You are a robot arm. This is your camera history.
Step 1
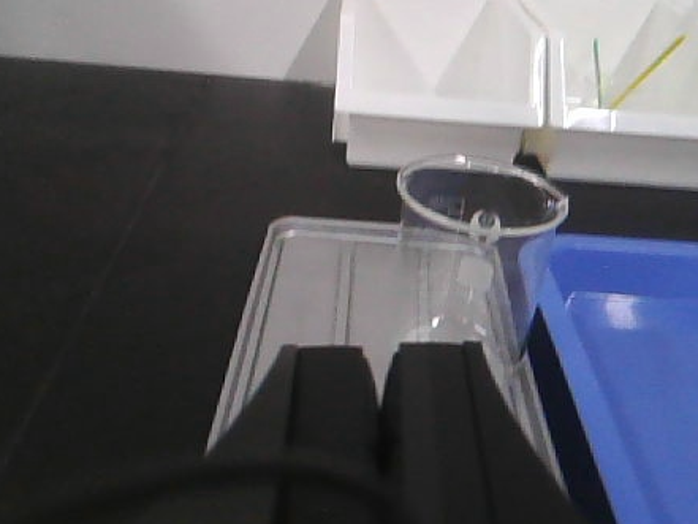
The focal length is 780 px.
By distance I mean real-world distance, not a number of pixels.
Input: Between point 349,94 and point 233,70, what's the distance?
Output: About 26 centimetres apart.
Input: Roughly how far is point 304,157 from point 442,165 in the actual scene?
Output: I get 26 centimetres.
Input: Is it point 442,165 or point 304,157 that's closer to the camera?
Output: Going with point 442,165.
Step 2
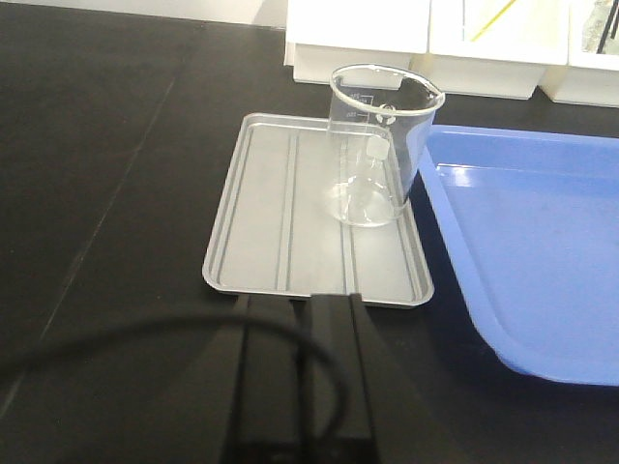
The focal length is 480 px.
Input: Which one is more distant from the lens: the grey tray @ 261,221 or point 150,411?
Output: I think the grey tray @ 261,221.
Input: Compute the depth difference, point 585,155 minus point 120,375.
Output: Roughly 19 centimetres farther from the camera.
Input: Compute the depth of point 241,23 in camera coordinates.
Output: 73 centimetres, roughly.
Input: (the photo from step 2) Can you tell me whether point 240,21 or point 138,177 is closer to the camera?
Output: Should be point 138,177.
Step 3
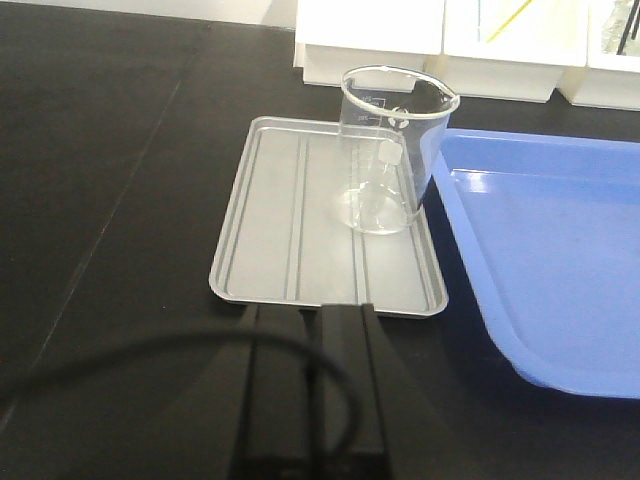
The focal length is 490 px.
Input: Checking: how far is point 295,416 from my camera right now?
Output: Maybe 8 centimetres.
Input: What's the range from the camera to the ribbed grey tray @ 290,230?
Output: Its depth is about 35 centimetres.
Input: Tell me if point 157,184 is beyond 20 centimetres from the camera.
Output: Yes
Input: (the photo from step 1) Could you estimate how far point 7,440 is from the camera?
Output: Point 7,440 sits about 33 centimetres away.
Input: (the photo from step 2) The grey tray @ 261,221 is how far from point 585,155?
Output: About 30 centimetres.
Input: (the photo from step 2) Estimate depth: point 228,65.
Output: That's 59 centimetres.
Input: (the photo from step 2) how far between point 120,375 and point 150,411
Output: About 19 centimetres, straight-line.
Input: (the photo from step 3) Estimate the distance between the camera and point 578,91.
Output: About 57 centimetres from the camera.
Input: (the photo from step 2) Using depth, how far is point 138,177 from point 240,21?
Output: Roughly 44 centimetres in a straight line.
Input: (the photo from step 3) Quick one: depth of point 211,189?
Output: Around 38 centimetres.
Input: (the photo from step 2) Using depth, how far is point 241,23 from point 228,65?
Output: Approximately 18 centimetres.
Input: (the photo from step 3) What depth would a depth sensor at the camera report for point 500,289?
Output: Around 32 centimetres.
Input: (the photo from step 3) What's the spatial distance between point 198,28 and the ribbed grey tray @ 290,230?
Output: Just about 46 centimetres.
